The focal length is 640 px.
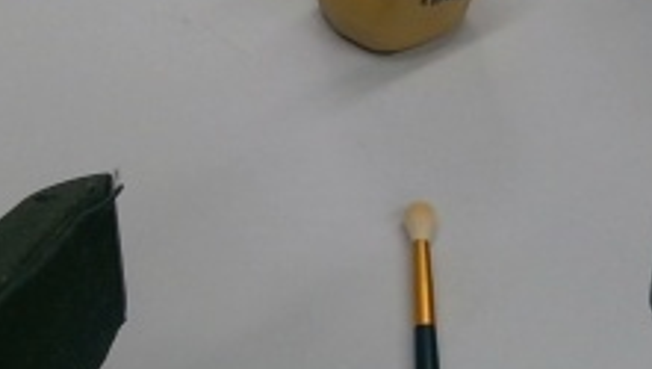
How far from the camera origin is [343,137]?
283mm

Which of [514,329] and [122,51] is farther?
[122,51]

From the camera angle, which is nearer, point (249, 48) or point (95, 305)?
point (95, 305)

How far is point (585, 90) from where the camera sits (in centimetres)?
31.7

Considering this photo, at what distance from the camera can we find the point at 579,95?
313 millimetres

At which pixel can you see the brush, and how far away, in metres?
(420, 346), 0.216 metres

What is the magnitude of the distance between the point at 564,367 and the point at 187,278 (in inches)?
5.30

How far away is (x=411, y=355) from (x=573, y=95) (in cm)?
16.7

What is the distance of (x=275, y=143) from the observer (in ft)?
0.915

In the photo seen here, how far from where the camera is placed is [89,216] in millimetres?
84

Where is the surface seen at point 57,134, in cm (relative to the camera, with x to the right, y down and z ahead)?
(-11.5, -2.2, 27.4)

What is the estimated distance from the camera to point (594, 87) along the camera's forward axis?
319 mm

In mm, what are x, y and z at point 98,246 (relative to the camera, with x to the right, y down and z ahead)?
(-31, 8, 86)

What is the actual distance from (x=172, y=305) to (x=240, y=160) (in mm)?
72

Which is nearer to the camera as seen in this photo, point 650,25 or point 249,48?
point 249,48

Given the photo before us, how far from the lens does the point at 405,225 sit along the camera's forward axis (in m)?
0.250

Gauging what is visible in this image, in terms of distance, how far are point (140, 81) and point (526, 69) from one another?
19.1cm

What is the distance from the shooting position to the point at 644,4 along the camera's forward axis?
37.2 centimetres
